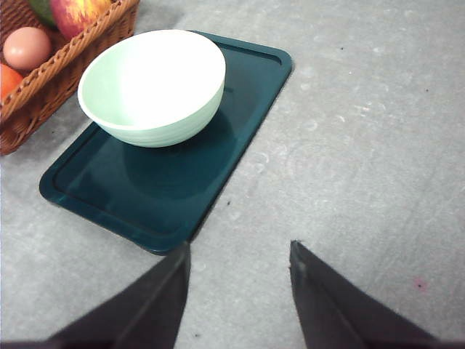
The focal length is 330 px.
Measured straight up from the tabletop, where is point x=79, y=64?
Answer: 3.1 centimetres
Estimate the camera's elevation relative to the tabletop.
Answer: 25.4 centimetres
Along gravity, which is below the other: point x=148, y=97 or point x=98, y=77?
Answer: point x=148, y=97
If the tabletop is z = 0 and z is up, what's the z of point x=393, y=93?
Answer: 0.0 centimetres
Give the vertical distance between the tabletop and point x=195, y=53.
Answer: 5.1 centimetres
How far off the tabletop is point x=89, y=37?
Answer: 5.7 centimetres
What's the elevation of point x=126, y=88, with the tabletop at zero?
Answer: 3.4 centimetres
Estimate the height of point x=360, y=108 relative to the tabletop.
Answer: 0.0 centimetres
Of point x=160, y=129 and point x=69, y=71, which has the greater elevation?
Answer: point x=160, y=129
